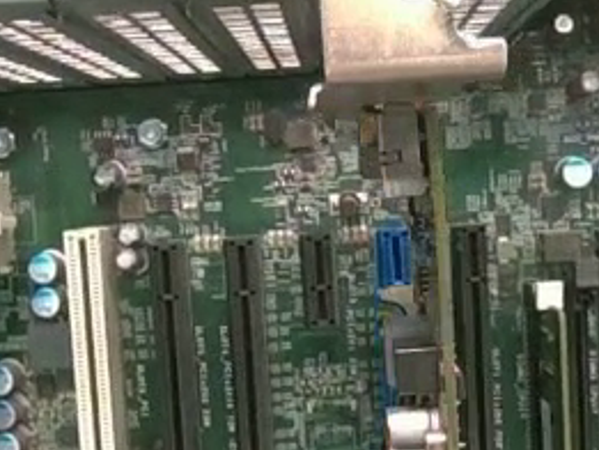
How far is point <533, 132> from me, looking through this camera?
approx. 24.4 cm
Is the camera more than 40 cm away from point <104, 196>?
no
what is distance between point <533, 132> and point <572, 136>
approx. 1.1 cm
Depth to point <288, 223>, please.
approx. 24.8 cm
